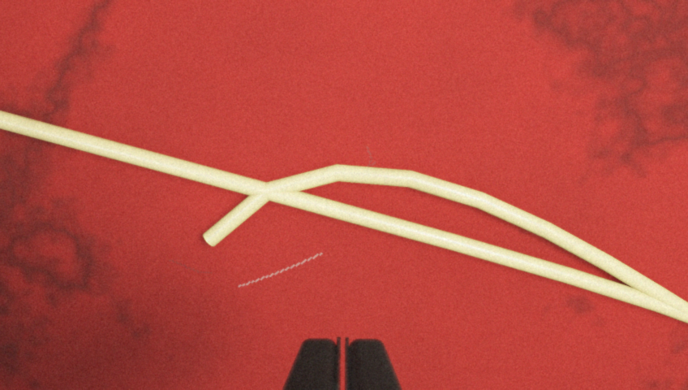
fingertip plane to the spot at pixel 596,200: 4.2 inches
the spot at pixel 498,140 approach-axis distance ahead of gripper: 4.2 inches
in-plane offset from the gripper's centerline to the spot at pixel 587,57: right 3.2 inches, then up 2.0 inches
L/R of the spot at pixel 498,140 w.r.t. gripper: right
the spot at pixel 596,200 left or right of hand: right
